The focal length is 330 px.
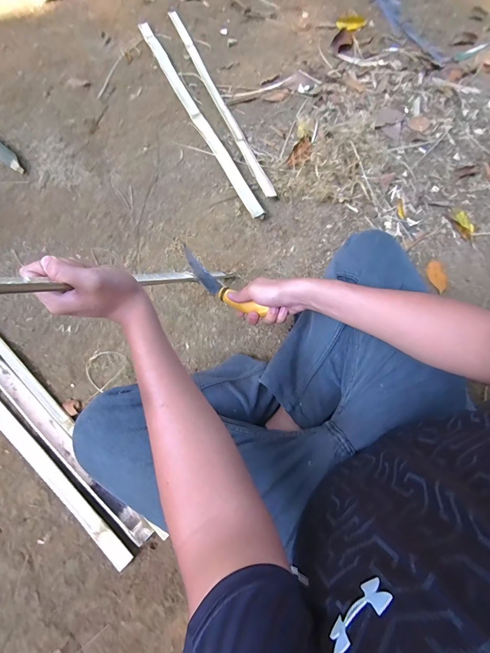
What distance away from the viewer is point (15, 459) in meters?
0.691

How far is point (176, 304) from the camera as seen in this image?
820 mm

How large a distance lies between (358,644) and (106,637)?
66.7 centimetres

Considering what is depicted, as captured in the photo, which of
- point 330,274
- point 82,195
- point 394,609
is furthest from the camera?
point 82,195

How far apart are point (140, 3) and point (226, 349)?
4.640ft

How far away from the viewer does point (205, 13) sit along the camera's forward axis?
1232 mm

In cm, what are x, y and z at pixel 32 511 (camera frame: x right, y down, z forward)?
(-42.5, 37.1, 66.4)

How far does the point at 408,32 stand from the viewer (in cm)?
121.5

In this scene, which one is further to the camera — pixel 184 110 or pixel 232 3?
pixel 232 3

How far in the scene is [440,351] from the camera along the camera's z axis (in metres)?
0.408

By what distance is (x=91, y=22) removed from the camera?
1.180 m

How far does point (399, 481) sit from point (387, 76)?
128.9 cm

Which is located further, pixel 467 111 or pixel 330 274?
pixel 467 111

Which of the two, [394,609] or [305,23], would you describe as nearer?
[394,609]

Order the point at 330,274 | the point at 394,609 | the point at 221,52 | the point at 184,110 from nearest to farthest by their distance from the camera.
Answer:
the point at 394,609, the point at 330,274, the point at 184,110, the point at 221,52

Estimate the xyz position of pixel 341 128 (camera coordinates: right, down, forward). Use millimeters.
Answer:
(271, -559, 936)

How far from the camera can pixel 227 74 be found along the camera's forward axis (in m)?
1.114

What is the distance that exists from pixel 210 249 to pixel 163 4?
109.8 cm

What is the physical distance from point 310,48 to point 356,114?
1.187 feet

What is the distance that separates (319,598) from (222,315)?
627mm

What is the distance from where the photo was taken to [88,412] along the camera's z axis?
478mm

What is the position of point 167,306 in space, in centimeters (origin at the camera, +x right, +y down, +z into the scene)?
(-19.1, -4.9, 81.5)

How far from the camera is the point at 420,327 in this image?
0.415 metres
